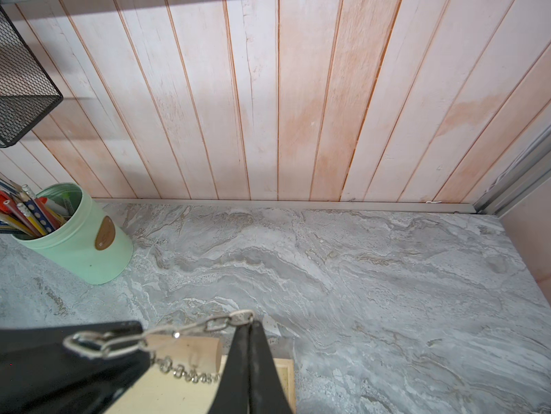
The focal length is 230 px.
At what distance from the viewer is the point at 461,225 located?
48.1 cm

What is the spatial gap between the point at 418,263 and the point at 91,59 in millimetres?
613

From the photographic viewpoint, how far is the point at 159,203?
0.521 meters

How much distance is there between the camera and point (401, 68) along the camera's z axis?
1.061 ft

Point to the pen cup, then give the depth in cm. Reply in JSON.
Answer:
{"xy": [83, 250], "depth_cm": 33.5}

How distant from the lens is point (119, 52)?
1.001ft

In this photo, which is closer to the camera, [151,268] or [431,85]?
[431,85]

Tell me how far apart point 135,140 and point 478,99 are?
553 mm

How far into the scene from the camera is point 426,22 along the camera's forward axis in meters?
0.288

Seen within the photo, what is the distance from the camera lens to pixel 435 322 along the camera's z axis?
1.259 ft

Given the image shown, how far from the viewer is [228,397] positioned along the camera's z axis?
0.196 feet

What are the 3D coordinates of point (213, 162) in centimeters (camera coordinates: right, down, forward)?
(-12.7, -8.3, 44.9)

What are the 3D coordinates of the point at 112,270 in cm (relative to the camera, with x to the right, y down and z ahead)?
(-30.6, 11.1, 40.2)

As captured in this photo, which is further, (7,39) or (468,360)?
(468,360)

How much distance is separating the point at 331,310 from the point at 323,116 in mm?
291

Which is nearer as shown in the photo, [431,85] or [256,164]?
[431,85]

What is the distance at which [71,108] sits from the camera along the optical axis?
36.7 cm

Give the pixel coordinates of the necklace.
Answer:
[219,324]

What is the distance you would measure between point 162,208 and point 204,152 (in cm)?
17.9
